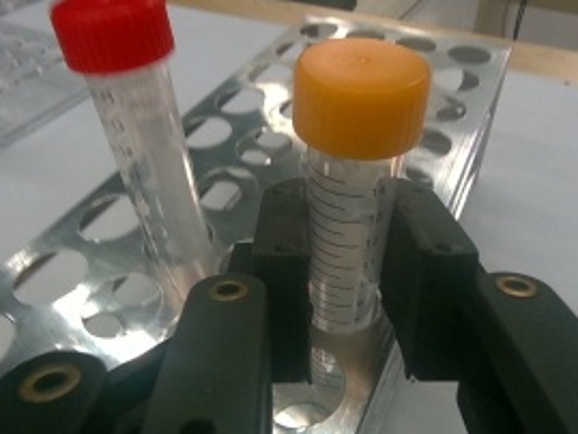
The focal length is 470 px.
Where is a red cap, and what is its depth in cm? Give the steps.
Location: (110, 22)
Edges: (58, 39), (165, 18)
Size in pixels = √((165 - 58)² + (39 - 18)²) = 109 px
Real size ≈ 2.0 cm
Distance from the camera = focal length × real size / size in pixels = 470 × 2.0 / 109 = 8.6 cm
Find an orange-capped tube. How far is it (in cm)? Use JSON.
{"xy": [359, 78], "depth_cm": 6.2}
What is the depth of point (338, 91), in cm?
6.1
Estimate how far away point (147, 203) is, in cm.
11.0
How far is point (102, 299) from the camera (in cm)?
11.4
